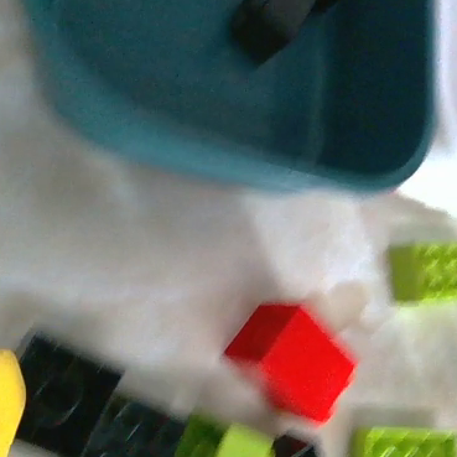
How much lateral travel brings the tool tip in line with the teal tray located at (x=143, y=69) in millimeters? No need to be exact. Use signs: + is left. 52
Along the approach direction, how far must the gripper still advance to reach the lime brick located at (x=437, y=271) in millimeters? No need to be exact. 148
Should the TCP slide left or right to align with the lime brick located at (x=437, y=271)? right
The teal tray: how far above or below the gripper axis, as the wrist camera sees it in millimeters? No need to be exact. Positive means down. -31
